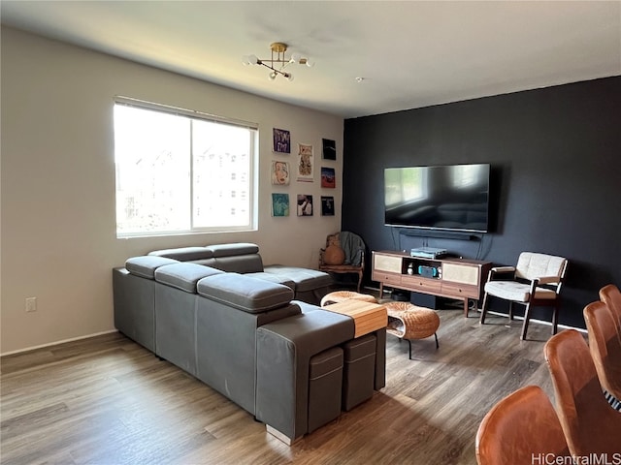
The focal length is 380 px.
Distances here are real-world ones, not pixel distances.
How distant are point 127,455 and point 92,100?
2.90 m

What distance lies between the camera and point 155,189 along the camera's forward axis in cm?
397

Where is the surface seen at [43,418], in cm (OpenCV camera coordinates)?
(-156, 109, 225)

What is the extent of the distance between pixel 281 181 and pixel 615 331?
3.93m

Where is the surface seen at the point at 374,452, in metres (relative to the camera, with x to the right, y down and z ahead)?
(0.33, 1.15, 2.00)

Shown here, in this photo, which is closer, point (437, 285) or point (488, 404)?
point (488, 404)

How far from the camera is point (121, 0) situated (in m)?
2.46

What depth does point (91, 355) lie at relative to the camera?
3141 millimetres

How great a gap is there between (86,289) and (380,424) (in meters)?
2.78

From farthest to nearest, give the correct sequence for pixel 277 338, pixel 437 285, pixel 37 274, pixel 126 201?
pixel 437 285
pixel 126 201
pixel 37 274
pixel 277 338

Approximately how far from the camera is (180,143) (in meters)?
4.15

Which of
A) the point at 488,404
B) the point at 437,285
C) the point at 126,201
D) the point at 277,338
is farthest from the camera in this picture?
the point at 437,285

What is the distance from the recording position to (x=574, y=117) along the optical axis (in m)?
3.99

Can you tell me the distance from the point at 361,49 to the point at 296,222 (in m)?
2.65

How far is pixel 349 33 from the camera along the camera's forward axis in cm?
288

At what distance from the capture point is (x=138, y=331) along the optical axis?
3.27 metres

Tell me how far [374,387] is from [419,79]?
3.03 meters

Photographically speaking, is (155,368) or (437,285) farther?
(437,285)

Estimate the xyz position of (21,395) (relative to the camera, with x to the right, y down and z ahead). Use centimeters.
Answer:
(-186, 105, 248)

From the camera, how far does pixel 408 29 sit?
2783 mm

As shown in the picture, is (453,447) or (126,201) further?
(126,201)

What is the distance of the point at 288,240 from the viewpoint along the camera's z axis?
5273 mm

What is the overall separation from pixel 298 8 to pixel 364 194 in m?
3.57
